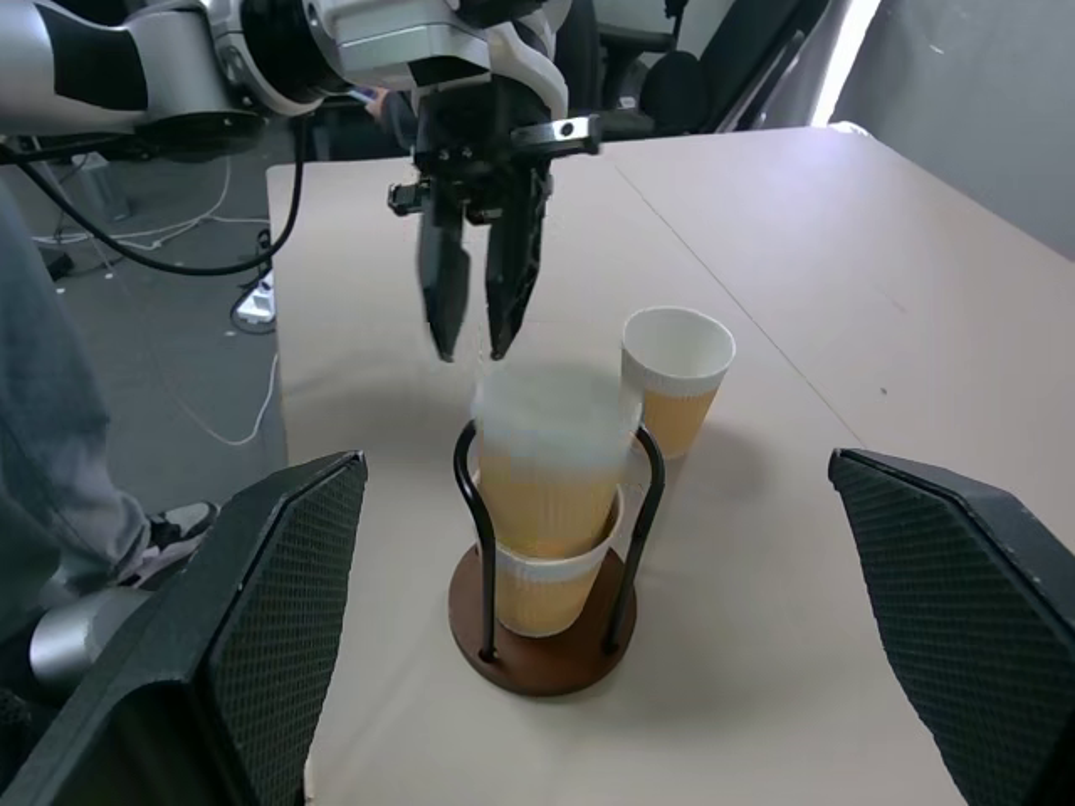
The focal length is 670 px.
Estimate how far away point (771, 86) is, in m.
1.159
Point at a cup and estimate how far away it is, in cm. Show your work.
Position in the image: (677, 351)
Edge pixels: (622, 356), (713, 399)
Size in pixels = √((713 − 622)² + (399 − 356)²) = 101 px
True size ≈ 6.2 cm
Depth = focal length × true size ÷ size in pixels = 670 × 6.2 ÷ 101 = 41.1 cm
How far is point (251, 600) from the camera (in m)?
0.064
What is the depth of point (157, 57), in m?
0.332
